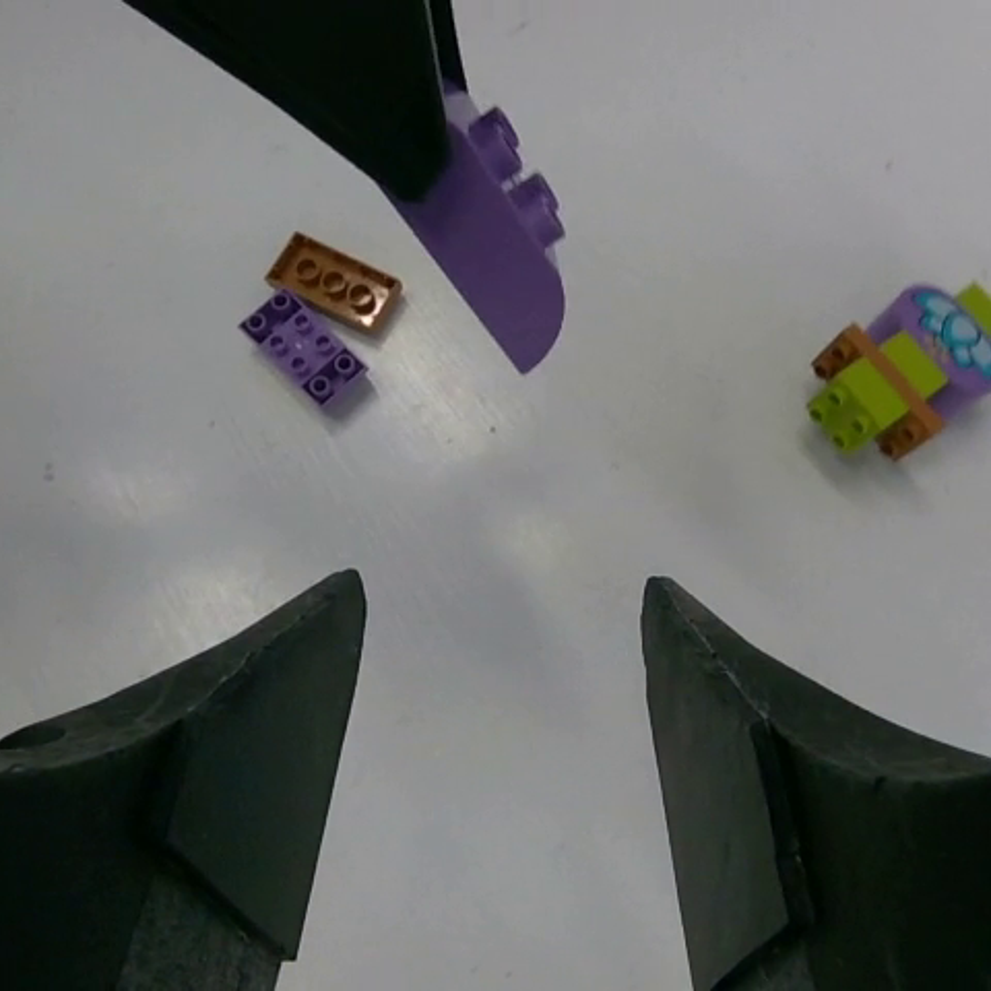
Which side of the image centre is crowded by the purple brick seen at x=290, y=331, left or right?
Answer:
left
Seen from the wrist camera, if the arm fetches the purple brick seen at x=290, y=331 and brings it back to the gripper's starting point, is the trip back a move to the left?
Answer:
no
